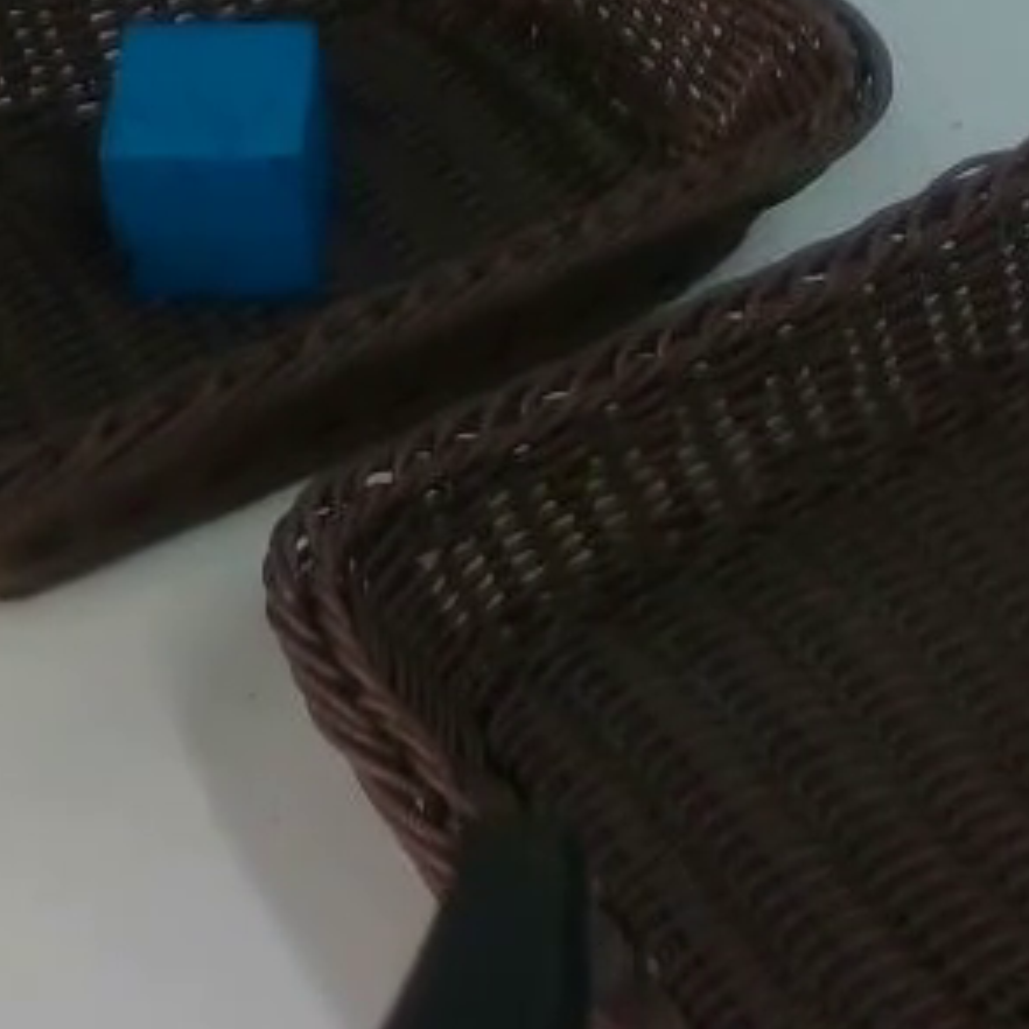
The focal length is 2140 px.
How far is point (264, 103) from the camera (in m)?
0.522
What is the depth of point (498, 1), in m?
0.632
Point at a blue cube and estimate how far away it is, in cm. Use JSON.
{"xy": [215, 120], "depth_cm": 51.9}
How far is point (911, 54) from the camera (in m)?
0.640
